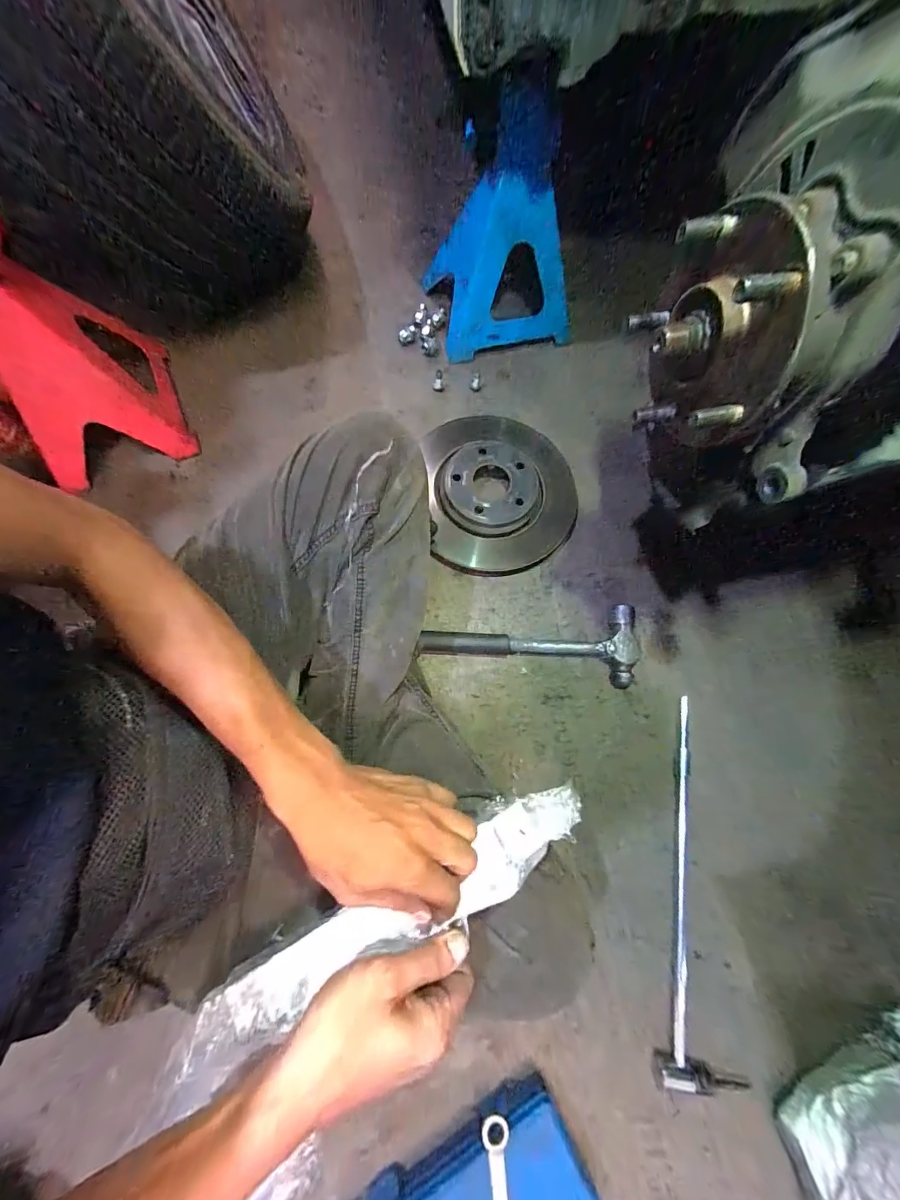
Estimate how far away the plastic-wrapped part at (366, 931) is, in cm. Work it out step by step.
Opposite edges: (173, 1074), (580, 799)
Physical span ~ 37.0 cm
Span in pixels = sqrt((580 - 173)**2 + (1074 - 799)**2) = 491 px
Focal length ~ 410 px
Depth = focal length * physical span / span in pixels = 410 * 37.0 / 491 = 30.9 cm
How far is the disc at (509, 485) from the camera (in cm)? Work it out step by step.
Opposite edges: (500, 416), (500, 576)
Physical span ~ 26.2 cm
Span in pixels = 576 - 416 = 160 px
Depth = focal length * physical span / span in pixels = 410 * 26.2 / 160 = 67.1 cm
